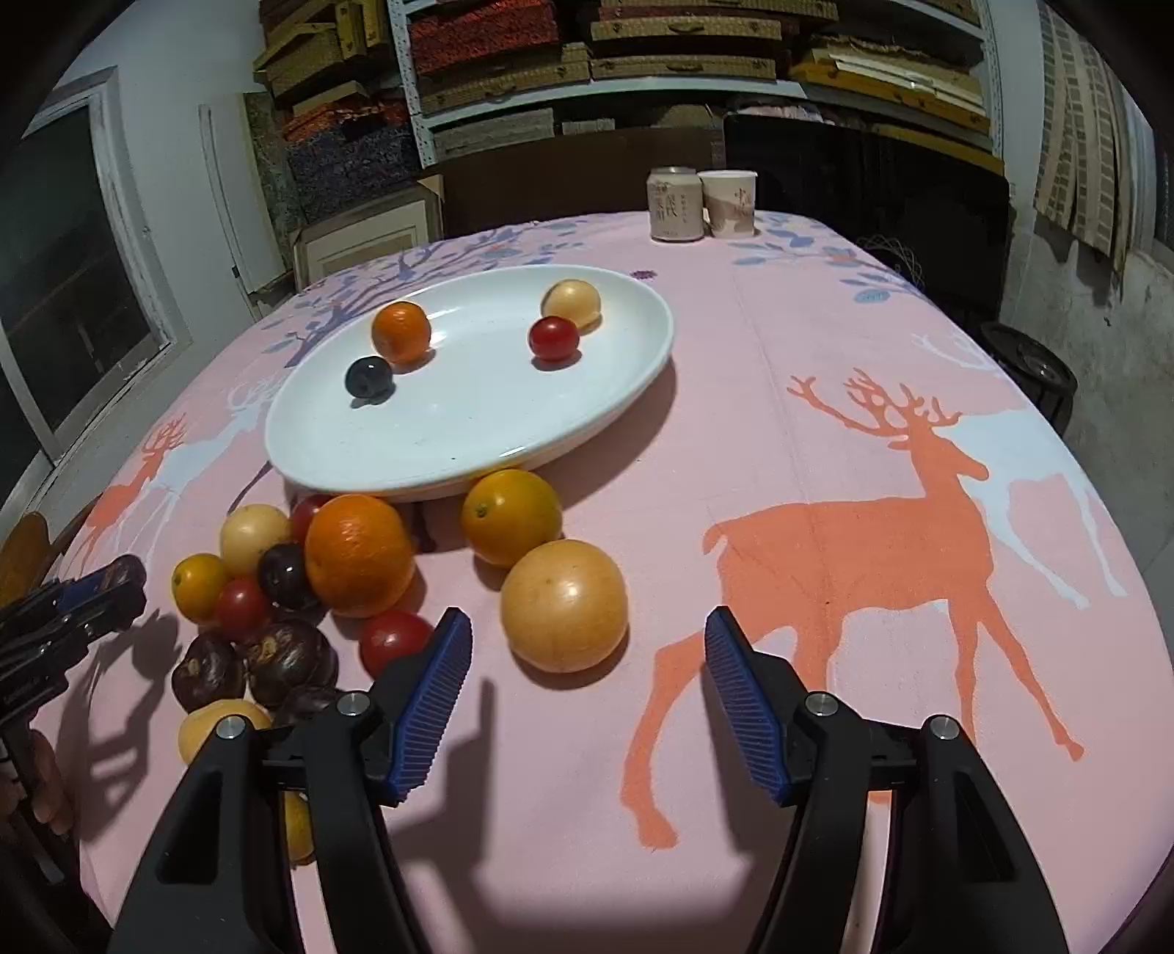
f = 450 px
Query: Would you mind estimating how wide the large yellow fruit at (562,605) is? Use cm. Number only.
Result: 4.0
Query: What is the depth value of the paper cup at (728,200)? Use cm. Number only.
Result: 42.2
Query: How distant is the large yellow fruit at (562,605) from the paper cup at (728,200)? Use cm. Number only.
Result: 50.5
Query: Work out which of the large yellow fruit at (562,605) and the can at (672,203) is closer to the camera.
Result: large yellow fruit
